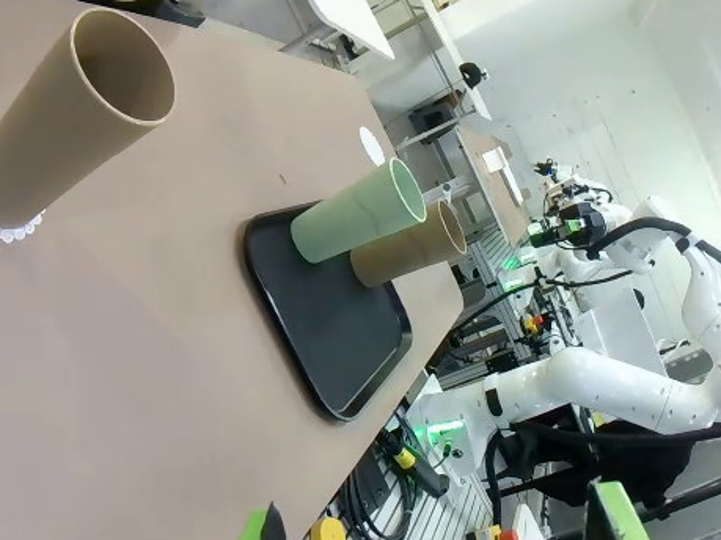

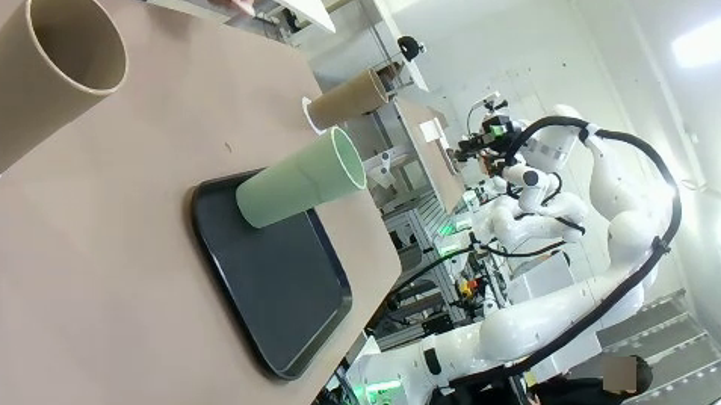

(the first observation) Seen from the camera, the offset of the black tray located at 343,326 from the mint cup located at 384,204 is 59 millimetres to the left, 146 millimetres down and 92 millimetres forward.
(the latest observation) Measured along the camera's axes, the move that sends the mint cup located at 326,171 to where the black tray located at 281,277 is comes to 66 millimetres to the left, 130 millimetres down and 96 millimetres forward.
